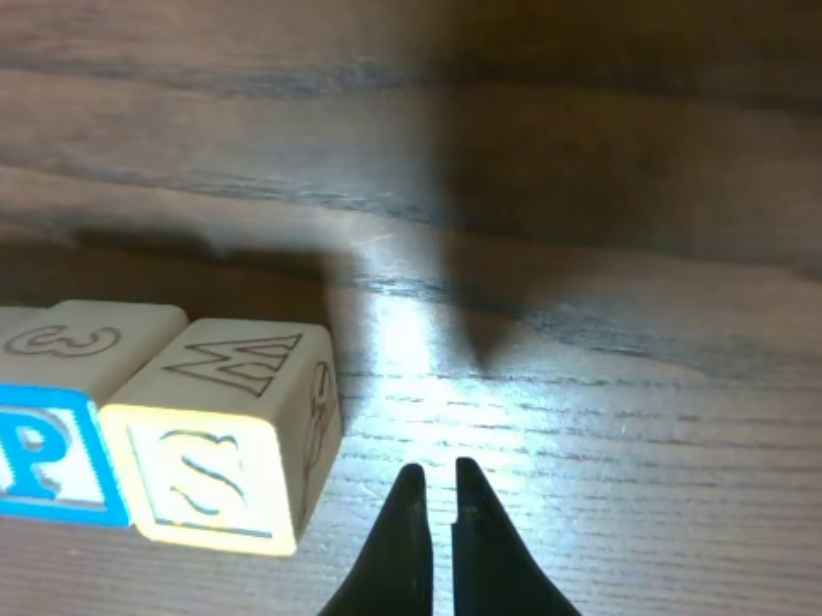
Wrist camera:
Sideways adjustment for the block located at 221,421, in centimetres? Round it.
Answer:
Left by 3cm
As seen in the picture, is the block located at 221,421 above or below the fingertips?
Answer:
Above
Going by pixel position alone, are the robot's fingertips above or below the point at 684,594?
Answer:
Above
